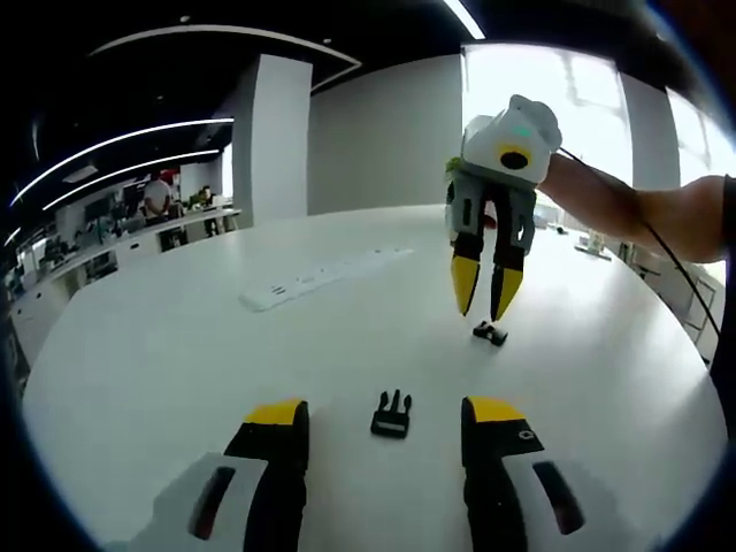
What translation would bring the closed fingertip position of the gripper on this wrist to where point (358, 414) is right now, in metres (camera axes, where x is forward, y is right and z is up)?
(0.004, -0.010, -0.022)

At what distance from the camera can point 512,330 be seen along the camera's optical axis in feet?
0.676

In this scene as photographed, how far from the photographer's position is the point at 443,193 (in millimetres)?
2280

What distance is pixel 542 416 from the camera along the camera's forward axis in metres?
0.114

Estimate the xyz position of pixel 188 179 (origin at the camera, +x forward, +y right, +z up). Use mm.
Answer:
(4028, -4559, 2615)

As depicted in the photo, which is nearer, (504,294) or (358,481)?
(358,481)

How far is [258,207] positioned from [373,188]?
1353 mm

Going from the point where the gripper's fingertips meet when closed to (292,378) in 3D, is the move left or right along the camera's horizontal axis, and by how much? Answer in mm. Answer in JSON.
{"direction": "left", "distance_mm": 56}

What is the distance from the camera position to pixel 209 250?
0.469 metres

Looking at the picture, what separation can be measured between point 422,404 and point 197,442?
0.140 m

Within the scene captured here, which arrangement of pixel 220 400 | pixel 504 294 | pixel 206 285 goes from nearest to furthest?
1. pixel 220 400
2. pixel 504 294
3. pixel 206 285

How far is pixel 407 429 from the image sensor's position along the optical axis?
11.8cm

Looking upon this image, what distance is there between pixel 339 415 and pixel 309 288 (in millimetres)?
185

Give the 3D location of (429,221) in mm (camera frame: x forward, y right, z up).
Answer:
(789, 170, 230)

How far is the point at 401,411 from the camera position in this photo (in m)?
0.131

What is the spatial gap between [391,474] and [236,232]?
750mm

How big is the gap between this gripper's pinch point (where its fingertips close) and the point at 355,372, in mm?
40

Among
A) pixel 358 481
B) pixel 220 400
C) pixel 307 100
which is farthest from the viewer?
pixel 307 100

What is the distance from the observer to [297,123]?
204.5cm

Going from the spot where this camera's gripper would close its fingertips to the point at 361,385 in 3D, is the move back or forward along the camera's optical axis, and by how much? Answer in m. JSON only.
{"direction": "forward", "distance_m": 0.025}

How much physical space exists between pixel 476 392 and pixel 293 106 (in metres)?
2.837

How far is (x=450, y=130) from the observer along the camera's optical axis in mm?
1976

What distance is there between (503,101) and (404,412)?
266.1cm

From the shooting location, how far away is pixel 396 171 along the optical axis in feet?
8.186

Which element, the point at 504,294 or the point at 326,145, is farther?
the point at 326,145

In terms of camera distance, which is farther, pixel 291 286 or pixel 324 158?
pixel 324 158

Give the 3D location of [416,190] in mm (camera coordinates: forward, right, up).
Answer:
(2438, 404, 1061)
